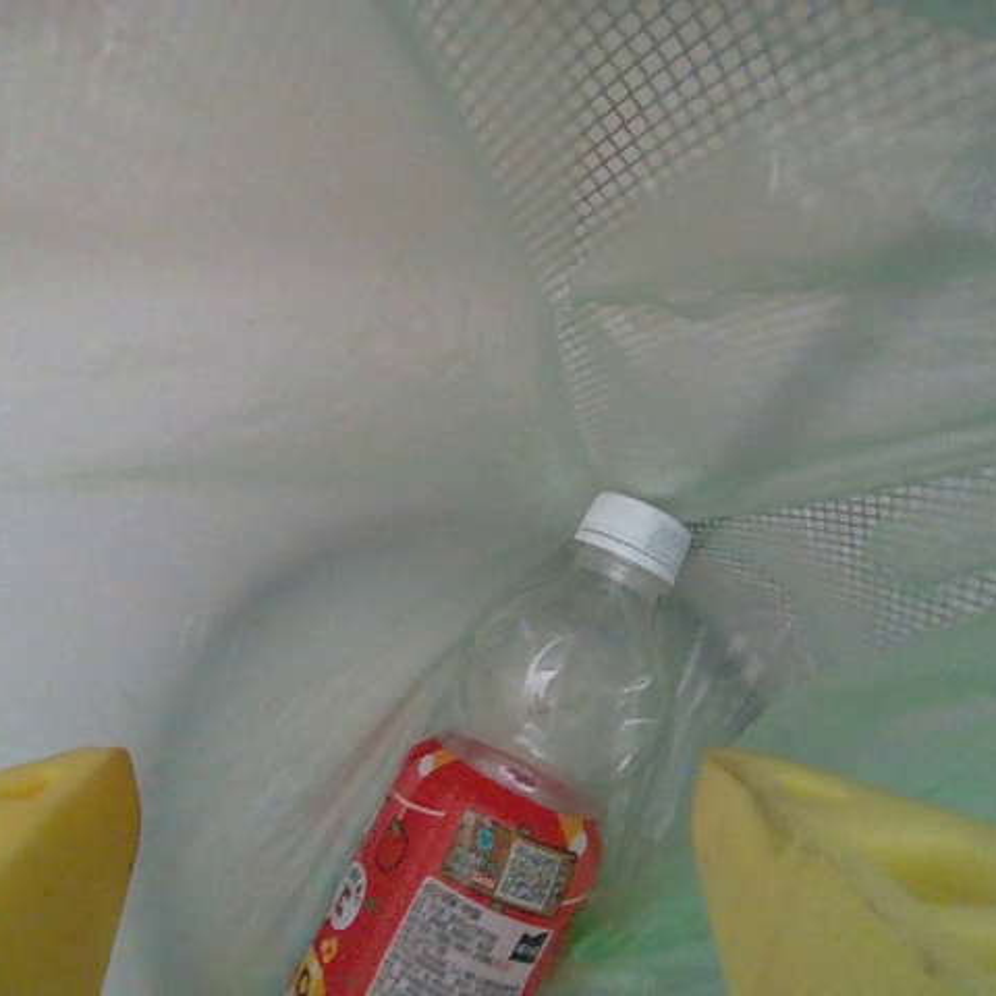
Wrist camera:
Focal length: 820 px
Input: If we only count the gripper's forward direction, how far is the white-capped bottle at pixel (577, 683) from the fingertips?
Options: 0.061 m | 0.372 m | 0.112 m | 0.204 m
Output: 0.112 m
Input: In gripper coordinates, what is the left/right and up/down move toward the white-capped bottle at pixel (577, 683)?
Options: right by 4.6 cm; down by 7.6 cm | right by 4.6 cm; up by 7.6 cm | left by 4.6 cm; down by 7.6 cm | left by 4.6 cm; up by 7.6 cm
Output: right by 4.6 cm; down by 7.6 cm
